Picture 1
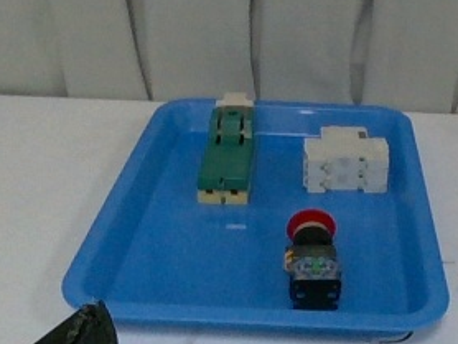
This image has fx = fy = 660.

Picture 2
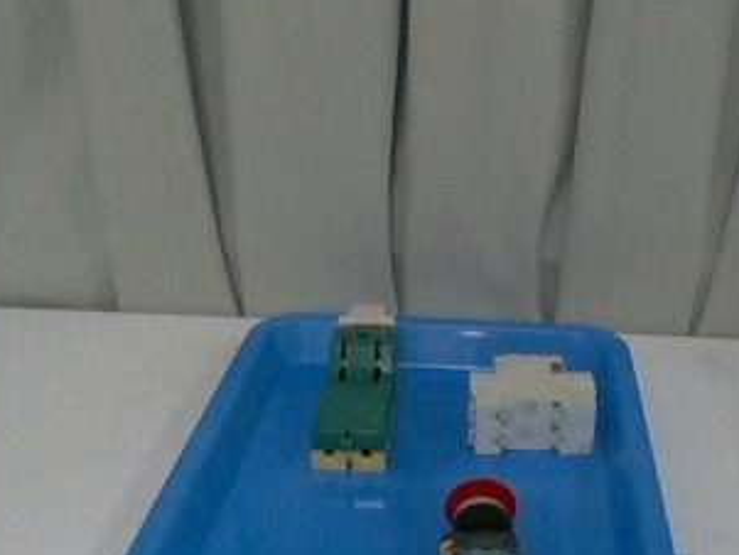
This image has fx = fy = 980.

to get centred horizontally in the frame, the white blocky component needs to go left.
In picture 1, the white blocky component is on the right.
